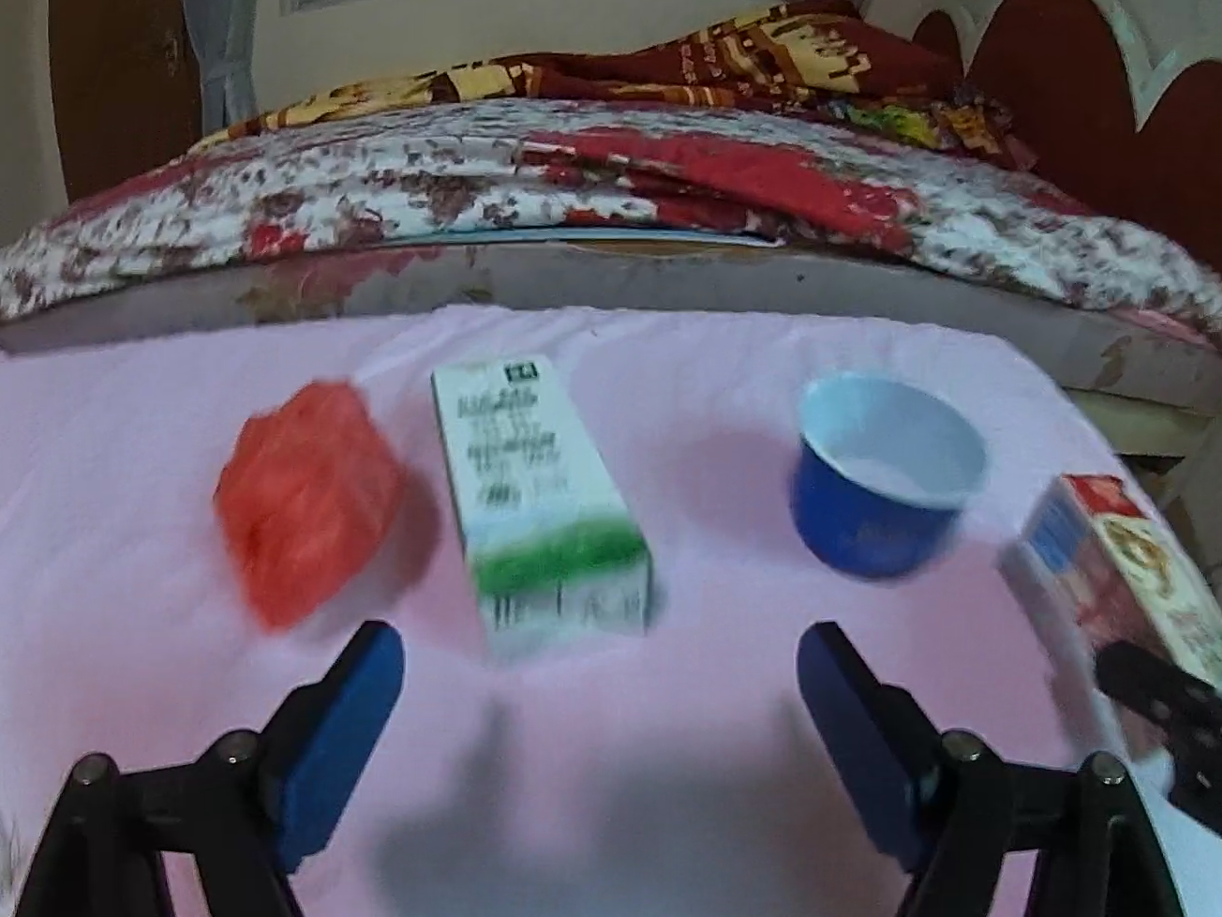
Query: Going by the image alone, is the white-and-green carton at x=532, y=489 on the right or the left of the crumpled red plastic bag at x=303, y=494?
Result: right
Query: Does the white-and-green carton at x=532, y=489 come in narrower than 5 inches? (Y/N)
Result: Y
